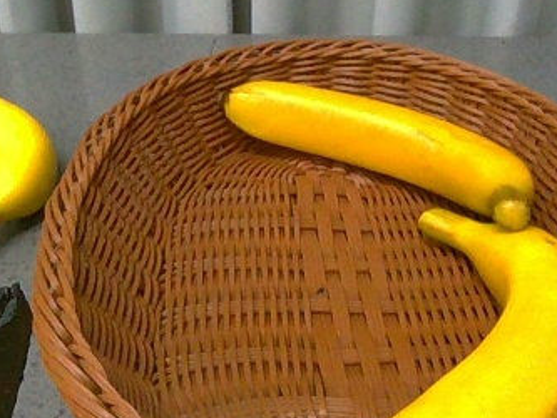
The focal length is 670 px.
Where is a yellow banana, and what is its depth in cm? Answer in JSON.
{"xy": [415, 147], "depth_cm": 36.8}
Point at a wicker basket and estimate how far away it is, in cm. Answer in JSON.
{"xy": [245, 300], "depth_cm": 31.4}
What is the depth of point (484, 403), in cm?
22.0
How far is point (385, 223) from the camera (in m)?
0.365
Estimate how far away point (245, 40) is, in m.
0.642
